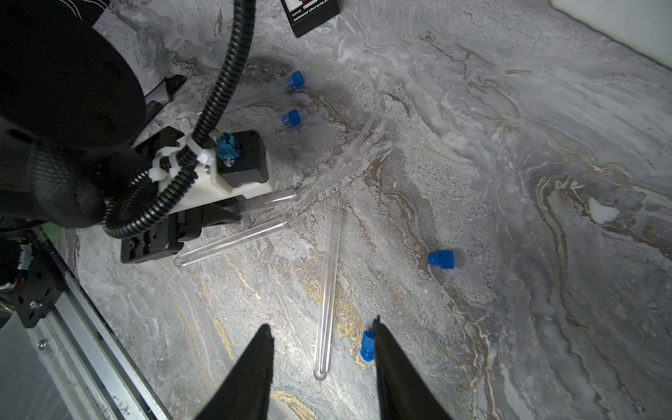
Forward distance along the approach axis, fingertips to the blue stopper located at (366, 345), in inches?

3.0 in

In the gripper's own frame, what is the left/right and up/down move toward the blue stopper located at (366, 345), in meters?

right: 0.036 m and down: 0.112 m

